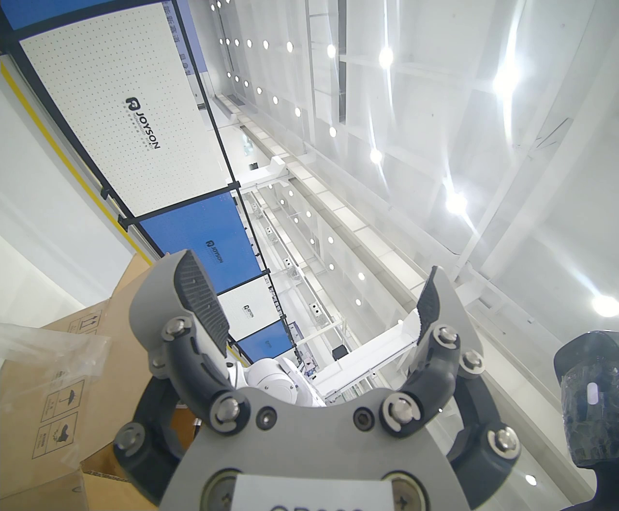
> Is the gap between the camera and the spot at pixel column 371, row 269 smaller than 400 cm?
no
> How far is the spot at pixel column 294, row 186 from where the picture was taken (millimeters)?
about 11107 mm
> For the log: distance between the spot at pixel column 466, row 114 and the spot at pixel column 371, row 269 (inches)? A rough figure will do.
about 210 in
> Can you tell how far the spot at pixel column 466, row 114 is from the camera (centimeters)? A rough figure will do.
about 486 cm
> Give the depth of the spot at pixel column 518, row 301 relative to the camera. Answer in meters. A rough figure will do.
about 5.40 m
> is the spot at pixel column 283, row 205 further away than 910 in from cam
no
